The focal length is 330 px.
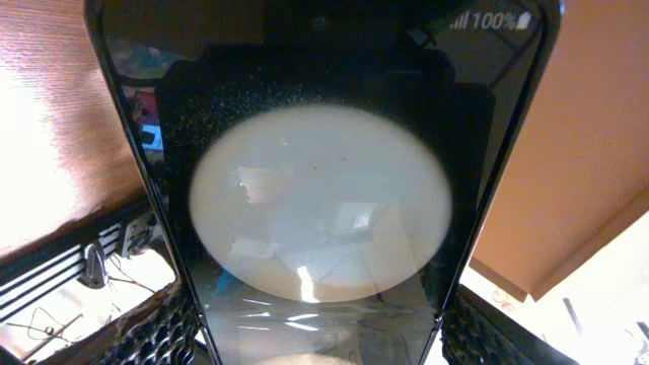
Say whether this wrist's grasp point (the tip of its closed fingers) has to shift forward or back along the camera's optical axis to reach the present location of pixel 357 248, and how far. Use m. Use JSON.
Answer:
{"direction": "back", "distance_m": 0.018}

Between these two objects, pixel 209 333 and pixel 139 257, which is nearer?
pixel 209 333

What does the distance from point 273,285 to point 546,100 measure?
2.710ft

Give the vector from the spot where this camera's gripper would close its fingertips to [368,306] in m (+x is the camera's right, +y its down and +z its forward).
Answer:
(0.013, 0.000, -0.006)

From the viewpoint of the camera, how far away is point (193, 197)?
0.070 metres

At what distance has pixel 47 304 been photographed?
1.131ft

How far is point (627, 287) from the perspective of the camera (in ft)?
7.505

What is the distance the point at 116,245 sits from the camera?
0.393 meters

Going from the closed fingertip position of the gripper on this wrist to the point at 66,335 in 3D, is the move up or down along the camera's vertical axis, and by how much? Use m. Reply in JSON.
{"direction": "down", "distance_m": 0.150}

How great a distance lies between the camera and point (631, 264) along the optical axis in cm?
222.9

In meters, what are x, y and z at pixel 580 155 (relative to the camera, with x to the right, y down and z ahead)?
(0.565, -0.062, 0.720)

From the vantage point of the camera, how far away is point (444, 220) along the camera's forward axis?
0.072 m

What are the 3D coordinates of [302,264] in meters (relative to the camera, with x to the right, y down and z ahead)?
(-0.005, 0.020, 0.080)

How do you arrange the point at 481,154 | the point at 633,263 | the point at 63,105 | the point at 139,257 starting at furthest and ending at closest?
the point at 633,263
the point at 139,257
the point at 63,105
the point at 481,154

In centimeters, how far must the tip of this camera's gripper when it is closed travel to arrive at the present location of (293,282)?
1.6

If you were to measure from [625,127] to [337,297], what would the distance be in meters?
0.869

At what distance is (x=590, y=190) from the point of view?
2.406 ft

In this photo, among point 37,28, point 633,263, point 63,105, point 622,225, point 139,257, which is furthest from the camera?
point 633,263

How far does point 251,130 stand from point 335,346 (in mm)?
72

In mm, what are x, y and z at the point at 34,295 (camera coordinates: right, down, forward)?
(-289, 112, 325)

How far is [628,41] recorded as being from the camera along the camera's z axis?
63.8 cm

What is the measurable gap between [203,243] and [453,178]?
5.8 centimetres

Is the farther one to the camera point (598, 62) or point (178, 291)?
point (598, 62)

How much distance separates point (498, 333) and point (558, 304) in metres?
3.079

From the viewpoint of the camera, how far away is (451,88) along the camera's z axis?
0.057m

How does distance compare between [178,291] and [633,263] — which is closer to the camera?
[178,291]

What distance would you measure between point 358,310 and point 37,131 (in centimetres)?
29.1
